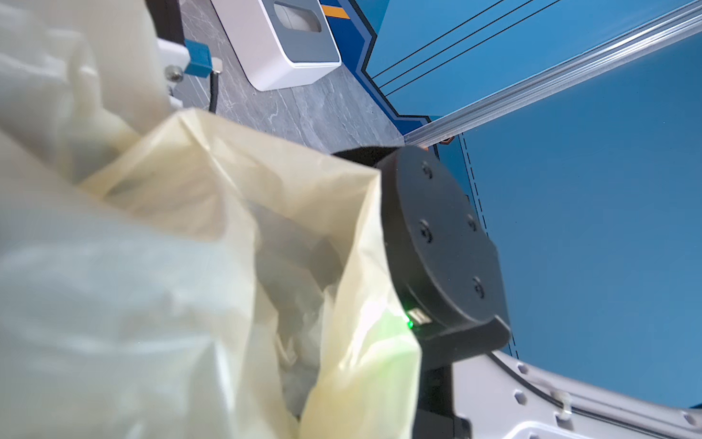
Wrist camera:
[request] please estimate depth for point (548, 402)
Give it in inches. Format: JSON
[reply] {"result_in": 6.6}
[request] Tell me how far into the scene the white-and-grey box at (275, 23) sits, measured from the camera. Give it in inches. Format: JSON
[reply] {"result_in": 14.9}
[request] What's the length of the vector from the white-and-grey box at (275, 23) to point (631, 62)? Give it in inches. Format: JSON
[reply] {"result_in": 32.6}
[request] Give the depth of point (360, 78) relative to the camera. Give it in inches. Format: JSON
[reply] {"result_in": 30.6}
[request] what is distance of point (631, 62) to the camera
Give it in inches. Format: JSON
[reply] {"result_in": 30.3}
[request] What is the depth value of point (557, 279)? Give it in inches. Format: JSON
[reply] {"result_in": 28.8}
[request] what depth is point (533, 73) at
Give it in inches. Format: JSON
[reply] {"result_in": 32.9}
